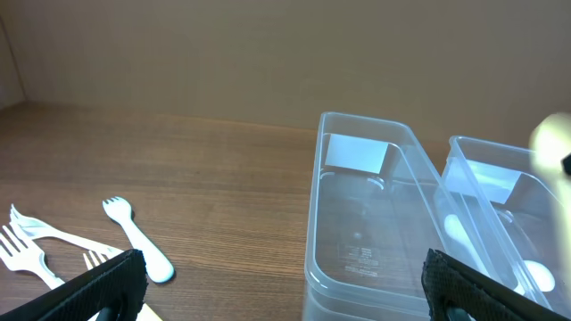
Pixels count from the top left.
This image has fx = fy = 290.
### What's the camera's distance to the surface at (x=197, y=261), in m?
~0.297 metres.

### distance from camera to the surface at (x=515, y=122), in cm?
~61.0 centimetres.

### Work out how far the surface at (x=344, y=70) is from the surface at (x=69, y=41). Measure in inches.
~21.0 inches.

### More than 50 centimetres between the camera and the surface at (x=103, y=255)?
No.

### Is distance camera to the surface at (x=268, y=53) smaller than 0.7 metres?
Yes.

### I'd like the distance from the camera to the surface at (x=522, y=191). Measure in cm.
~41.2 centimetres.

